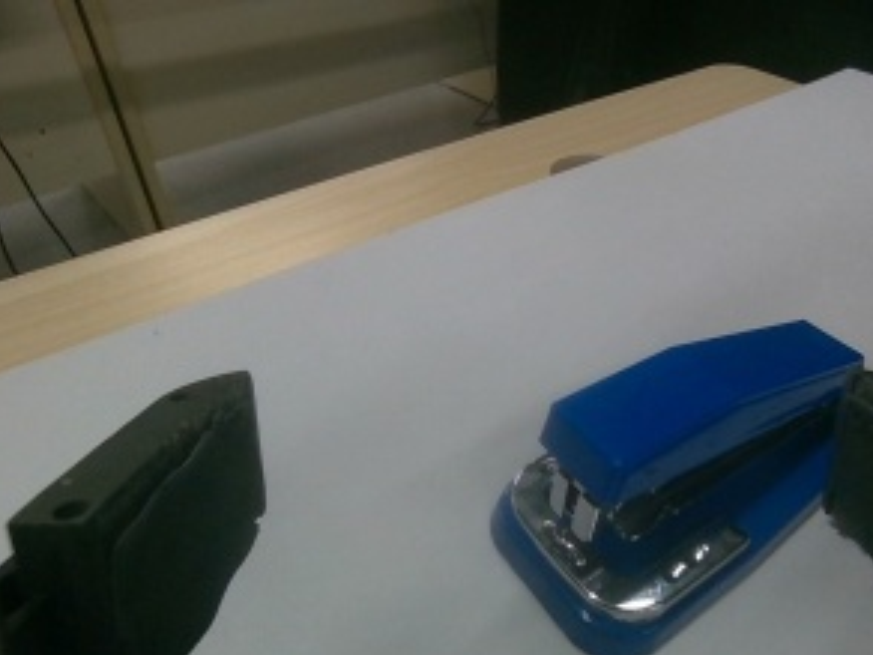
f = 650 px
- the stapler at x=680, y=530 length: 11.4 cm
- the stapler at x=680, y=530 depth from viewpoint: 16.7 cm
